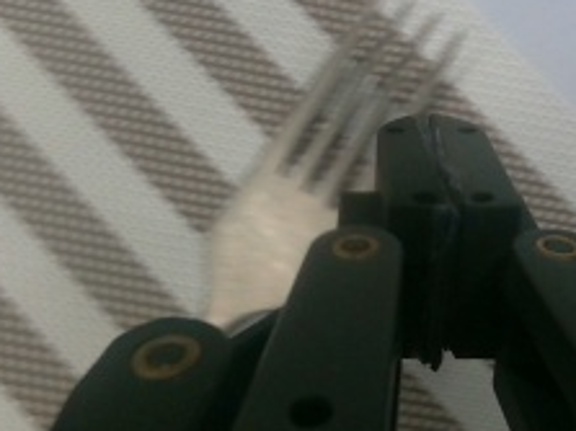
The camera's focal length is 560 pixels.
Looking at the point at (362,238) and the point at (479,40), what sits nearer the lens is the point at (362,238).
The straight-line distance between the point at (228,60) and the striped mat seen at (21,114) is 43 mm.
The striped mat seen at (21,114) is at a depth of 123 mm.
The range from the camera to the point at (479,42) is 110 mm.
